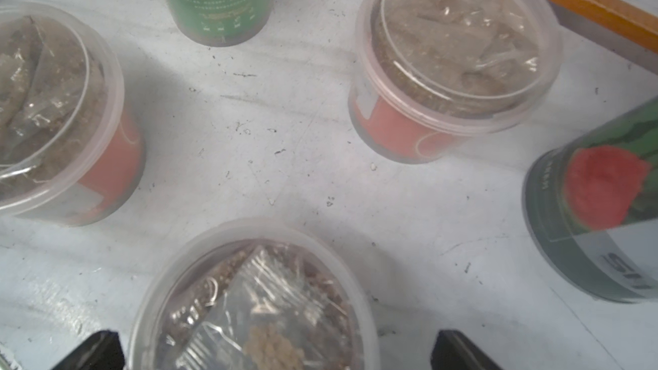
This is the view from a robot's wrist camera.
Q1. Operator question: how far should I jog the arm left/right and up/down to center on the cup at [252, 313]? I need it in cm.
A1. Left: 0.9 centimetres; up: 0.5 centimetres.

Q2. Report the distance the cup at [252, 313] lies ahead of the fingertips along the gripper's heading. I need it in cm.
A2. 0.7 centimetres.

